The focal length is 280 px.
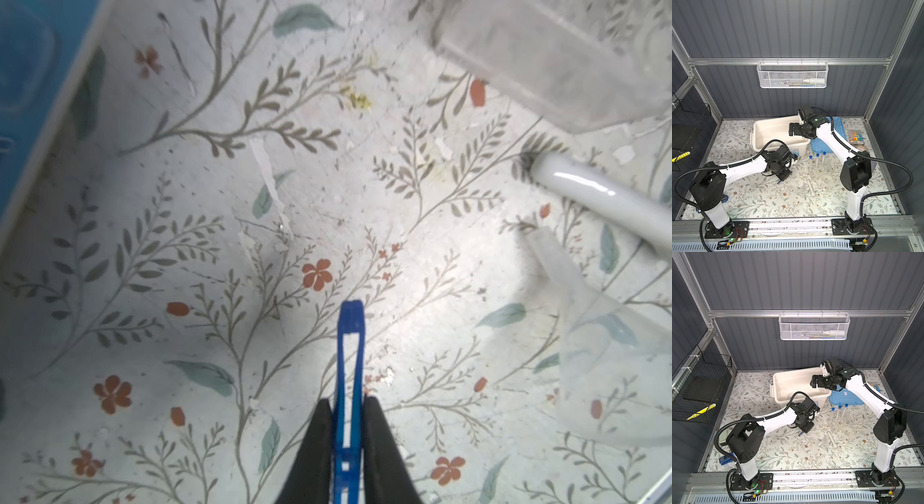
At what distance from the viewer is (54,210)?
0.118 meters

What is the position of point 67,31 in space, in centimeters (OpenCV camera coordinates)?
(-8.4, -6.5, 9.2)

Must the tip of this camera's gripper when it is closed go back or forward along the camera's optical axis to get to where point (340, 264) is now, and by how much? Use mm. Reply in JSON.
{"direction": "forward", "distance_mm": 35}

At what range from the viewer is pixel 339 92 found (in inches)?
4.63

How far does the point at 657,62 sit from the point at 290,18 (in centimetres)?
16.5

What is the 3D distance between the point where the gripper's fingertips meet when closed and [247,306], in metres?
0.062

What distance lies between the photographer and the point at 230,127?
0.117 meters

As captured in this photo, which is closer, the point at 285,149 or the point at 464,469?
the point at 285,149

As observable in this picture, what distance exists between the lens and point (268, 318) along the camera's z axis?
13.1cm

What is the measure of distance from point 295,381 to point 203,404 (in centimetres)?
4.4

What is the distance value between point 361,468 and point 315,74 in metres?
0.131

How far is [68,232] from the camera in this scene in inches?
4.71

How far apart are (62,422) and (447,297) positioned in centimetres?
18.5

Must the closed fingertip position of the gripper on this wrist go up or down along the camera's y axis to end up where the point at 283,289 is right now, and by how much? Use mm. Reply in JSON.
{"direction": "up", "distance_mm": 35}

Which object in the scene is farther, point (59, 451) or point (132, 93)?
point (59, 451)

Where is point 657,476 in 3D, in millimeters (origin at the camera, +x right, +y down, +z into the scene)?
(193, 126, 161)

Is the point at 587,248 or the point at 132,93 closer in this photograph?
the point at 132,93

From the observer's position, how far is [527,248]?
0.438 ft

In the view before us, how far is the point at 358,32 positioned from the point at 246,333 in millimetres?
130

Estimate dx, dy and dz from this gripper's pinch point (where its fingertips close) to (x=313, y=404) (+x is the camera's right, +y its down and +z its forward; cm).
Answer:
(-1.4, 1.9, 4.5)

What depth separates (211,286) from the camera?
127 mm

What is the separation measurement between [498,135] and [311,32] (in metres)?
0.090

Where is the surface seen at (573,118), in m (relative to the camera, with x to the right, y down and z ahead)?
(0.102, -0.054, 0.117)

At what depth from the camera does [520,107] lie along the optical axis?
0.123 metres

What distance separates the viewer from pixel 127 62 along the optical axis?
11.2cm
